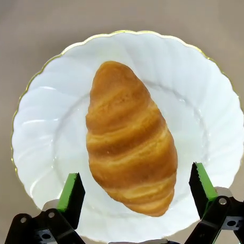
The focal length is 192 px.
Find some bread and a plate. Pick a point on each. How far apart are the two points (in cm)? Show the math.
Bread: pixel (129, 138), depth ~ 12.4 cm
Plate: pixel (205, 95), depth ~ 14.8 cm
Offset in the image plane ~ 7.2 cm
Depth offset = 14.8 - 12.4 = 2.4 cm
Total distance = sqrt(offset in the image plane**2 + depth offset**2) = sqrt(7.2**2 + 2.4**2) = 7.6 cm
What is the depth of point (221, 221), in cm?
7.7
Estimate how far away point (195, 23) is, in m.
0.14
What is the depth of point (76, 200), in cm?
11.7
